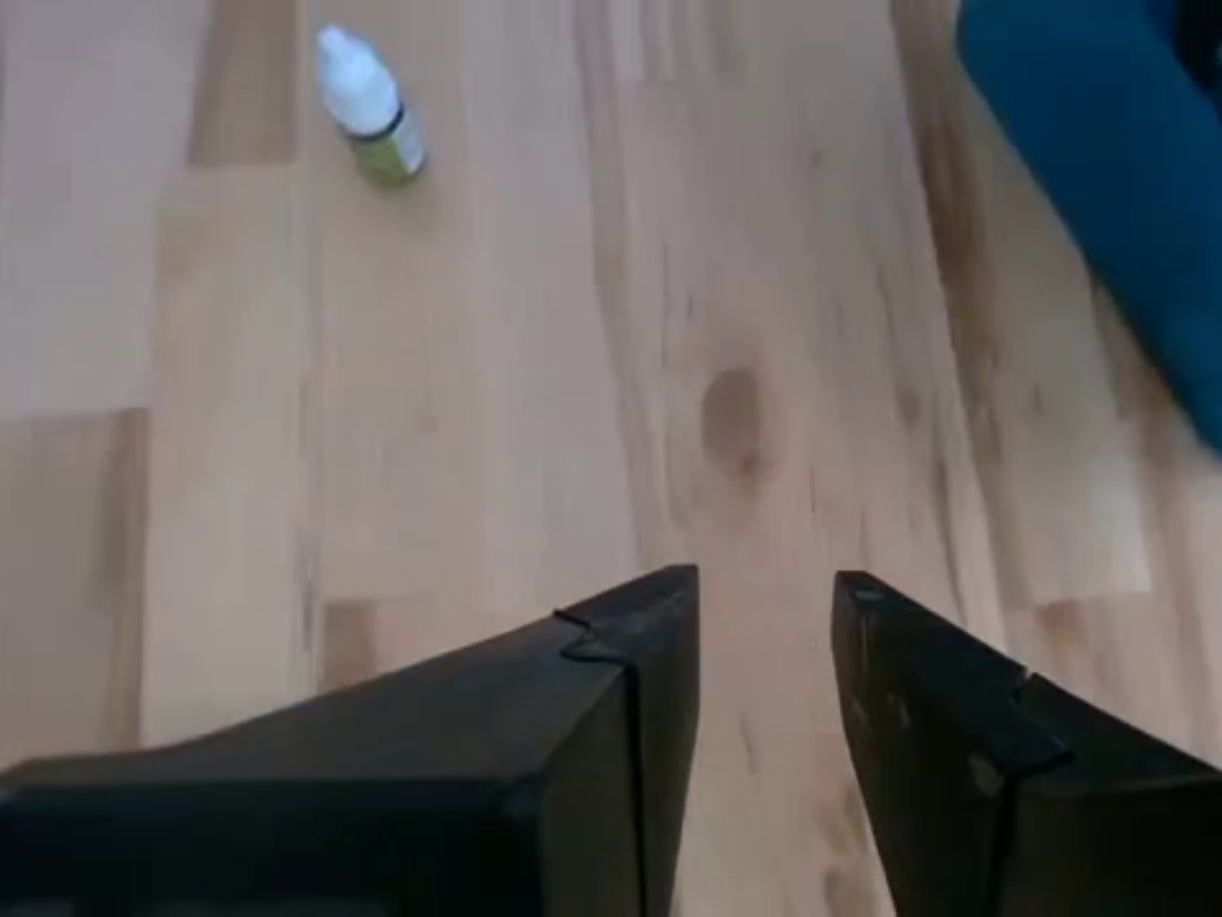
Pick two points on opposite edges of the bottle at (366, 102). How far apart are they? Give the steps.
Real size ≈ 1.8 cm
Edge pixels: (336, 120), (396, 86)
Apparent size = √((396 - 336)² + (120 - 86)²) = 69 px
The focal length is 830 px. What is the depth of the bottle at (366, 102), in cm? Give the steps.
Depth = focal length · real size / apparent size = 830 · 1.8 / 69 = 21.7 cm
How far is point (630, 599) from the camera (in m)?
0.094
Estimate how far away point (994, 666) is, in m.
0.075
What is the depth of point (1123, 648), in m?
0.220
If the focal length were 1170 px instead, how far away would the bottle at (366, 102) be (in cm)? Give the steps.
Depth = focal length · real size / apparent size = 1170 · 1.8 / 69 = 30.5 cm
